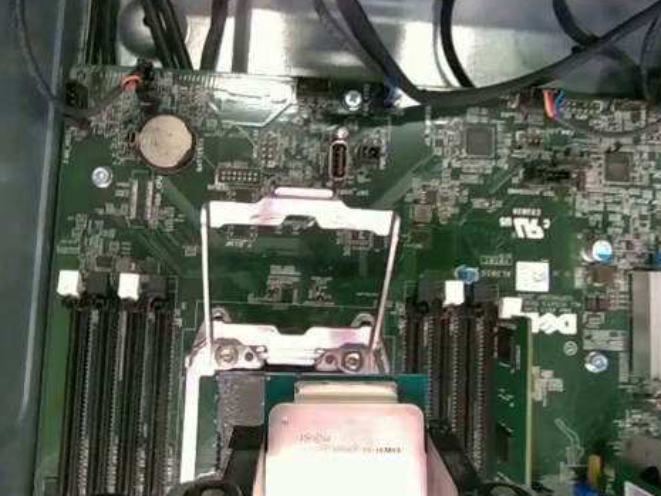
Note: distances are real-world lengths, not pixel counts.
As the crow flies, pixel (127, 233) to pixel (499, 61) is 171 mm.
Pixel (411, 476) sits 150 mm from the camera.
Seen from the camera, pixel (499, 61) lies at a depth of 242 mm.
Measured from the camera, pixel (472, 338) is 217 mm away.
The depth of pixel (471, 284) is 209 mm.
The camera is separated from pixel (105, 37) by 224 mm.
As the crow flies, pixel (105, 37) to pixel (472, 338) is 190 mm.
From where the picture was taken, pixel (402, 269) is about 221 mm away.
